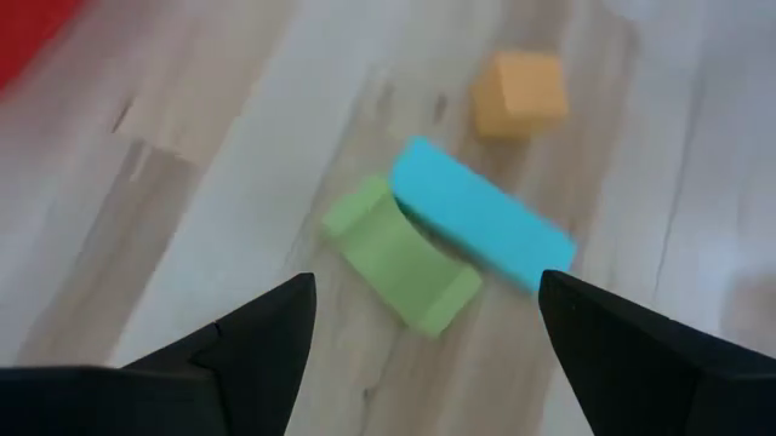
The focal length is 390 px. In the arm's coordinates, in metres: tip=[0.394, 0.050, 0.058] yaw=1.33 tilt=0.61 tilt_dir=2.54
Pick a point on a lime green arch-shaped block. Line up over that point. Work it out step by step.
Lime green arch-shaped block: at (400, 256)
Spot straight below the gripper: (386, 296)
Offset right in the picture ≈ 0.006 m
Offset up in the picture ≈ 0.016 m
Picture right, in the arm's axes = (cos(yaw), sin(yaw)) = (cos(1.33), sin(1.33)) = (0.238, 0.971)
Picture up, in the arm's axes = (-sin(yaw), cos(yaw)) = (-0.971, 0.238)
Move = offset right × picture right + offset up × picture up = 0.006 × (0.238, 0.971) + 0.016 × (-0.971, 0.238) = (-0.014, 0.010) m
Target = tip + move = (0.394, 0.050) + (-0.014, 0.010) = (0.380, 0.060) m
Length of the move = √((-0.014)² + 0.010²) = 0.017 m
Already lined up (within 0.02 m)? 0.017 < 0.02, so yes
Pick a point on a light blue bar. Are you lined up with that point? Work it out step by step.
Light blue bar: at (485, 224)
Spot straight below the gripper: (386, 296)
Offset right in the picture ≈ 0.042 m
Offset up in the picture ≈ 0.030 m
Picture right, in the arm's axes = (cos(yaw), sin(yaw)) = (cos(1.33), sin(1.33)) = (0.238, 0.971)
Picture up, in the arm's axes = (-sin(yaw), cos(yaw)) = (-0.971, 0.238)
Move = offset right × picture right + offset up × picture up = 0.042 × (0.238, 0.971) + 0.030 × (-0.971, 0.238) = (-0.019, 0.048) m
Target = tip + move = (0.394, 0.050) + (-0.019, 0.048) = (0.375, 0.098) m
Length of the move = √((-0.019)² + 0.048²) = 0.052 m
Lined up (within 0.02 m)? 0.052 ≥ 0.02, so no
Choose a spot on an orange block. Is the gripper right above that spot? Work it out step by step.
Orange block: at (520, 95)
Spot straight below the gripper: (386, 296)
Offset right in the picture ≈ 0.054 m
Offset up in the picture ≈ 0.084 m
Picture right, in the arm's axes = (cos(yaw), sin(yaw)) = (cos(1.33), sin(1.33)) = (0.238, 0.971)
Picture up, in the arm's axes = (-sin(yaw), cos(yaw)) = (-0.971, 0.238)
Move = offset right × picture right + offset up × picture up = 0.054 × (0.238, 0.971) + 0.084 × (-0.971, 0.238) = (-0.069, 0.072) m
Target = tip + move = (0.394, 0.050) + (-0.069, 0.072) = (0.325, 0.122) m
Length of the move = √((-0.069)² + 0.072²) = 0.100 m
Lined up (within 0.02 m)? 0.100 ≥ 0.02, so no
